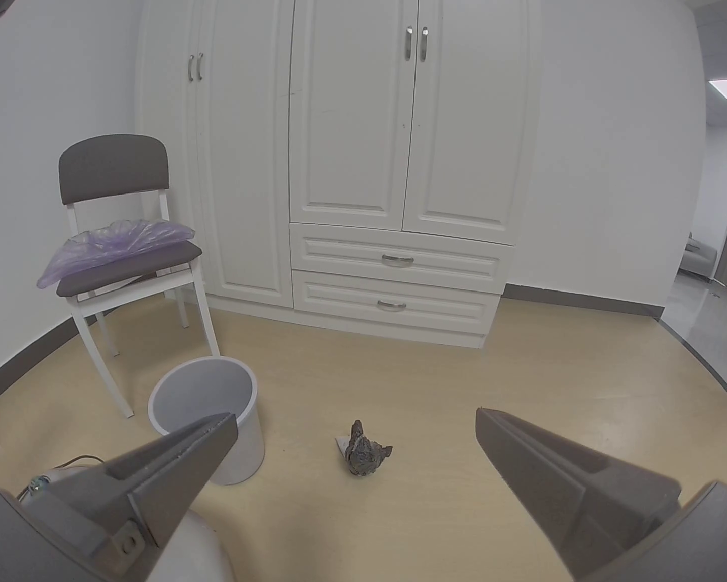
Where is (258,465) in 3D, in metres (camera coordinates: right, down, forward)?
(-0.246, 0.419, 0.527)

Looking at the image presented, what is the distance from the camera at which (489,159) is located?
71.3 centimetres

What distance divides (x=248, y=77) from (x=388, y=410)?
118.2 centimetres

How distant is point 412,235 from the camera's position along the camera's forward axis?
855 millimetres

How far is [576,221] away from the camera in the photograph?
1.20m

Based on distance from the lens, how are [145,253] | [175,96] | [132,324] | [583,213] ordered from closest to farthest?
[145,253] < [175,96] < [132,324] < [583,213]

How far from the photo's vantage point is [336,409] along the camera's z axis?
727mm

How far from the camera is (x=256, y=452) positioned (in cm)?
50.8

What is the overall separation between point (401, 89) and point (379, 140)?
0.17 m

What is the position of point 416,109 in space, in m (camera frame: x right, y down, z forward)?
(0.166, -0.545, 0.683)

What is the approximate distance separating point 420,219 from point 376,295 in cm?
32.1

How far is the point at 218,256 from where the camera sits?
1.01 m

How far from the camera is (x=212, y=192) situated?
88.9 cm

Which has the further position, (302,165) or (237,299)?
(237,299)

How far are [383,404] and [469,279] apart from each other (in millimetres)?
513

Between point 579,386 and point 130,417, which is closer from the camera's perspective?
point 130,417

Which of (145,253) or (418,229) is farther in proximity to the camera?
(418,229)

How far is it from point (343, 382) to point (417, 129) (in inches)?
32.69

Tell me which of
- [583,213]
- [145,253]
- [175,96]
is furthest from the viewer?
[583,213]

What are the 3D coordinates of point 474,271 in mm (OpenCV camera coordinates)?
(387, -68, 871)

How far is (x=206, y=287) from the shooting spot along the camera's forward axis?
1102 mm

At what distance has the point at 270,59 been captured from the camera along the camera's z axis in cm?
65.0

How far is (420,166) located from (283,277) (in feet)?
2.13
